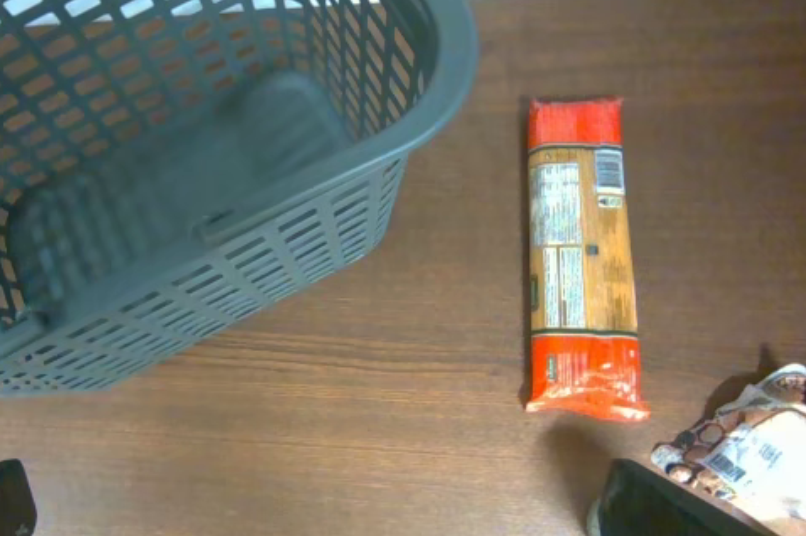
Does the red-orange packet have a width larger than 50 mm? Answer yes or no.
yes
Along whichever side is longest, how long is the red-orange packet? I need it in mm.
298 mm
